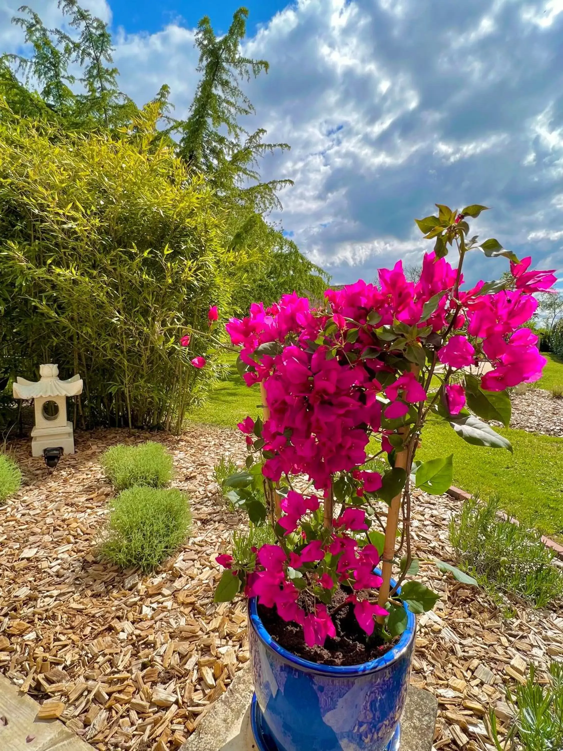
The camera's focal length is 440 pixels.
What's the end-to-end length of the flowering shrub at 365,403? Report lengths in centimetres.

I'd put the flowering shrub at 365,403 at 76.9 centimetres.

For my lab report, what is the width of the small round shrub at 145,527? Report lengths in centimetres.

Approximately 38.0 centimetres.

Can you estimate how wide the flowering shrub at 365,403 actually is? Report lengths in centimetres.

About 52.4 centimetres, judging by the image.

